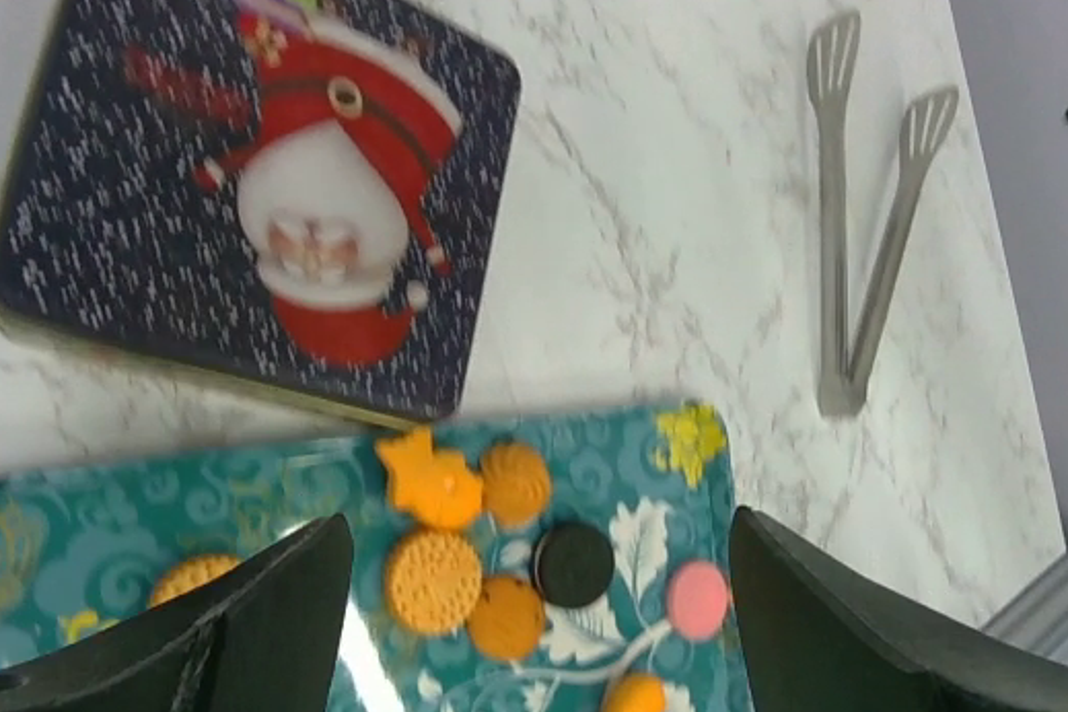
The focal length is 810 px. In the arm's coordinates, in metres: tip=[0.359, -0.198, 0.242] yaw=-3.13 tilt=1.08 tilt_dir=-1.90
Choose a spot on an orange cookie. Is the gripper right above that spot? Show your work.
Orange cookie: at (435, 568)
Going straight down, the gripper lands at: (259, 527)
Gap right in the picture ≈ 0.077 m
Gap up in the picture ≈ -0.020 m
Picture right, in the arm's axes = (cos(yaw), sin(yaw)) = (cos(-3.13), sin(-3.13)) = (-1.000, -0.012)
Picture up, in the arm's axes = (-sin(yaw), cos(yaw)) = (0.012, -1.000)
Move = gap right × picture right + gap up × picture up = 0.077 × (-1.000, -0.012) + (-0.020) × (0.012, -1.000) = (-0.077, 0.019) m
Goal = tip + move = (0.359, -0.198) + (-0.077, 0.019) = (0.282, -0.179) m
Length of the move = √((-0.077)² + 0.019²) = 0.079 m
Lined up (within 0.02 m)? 0.079 ≥ 0.02, so no
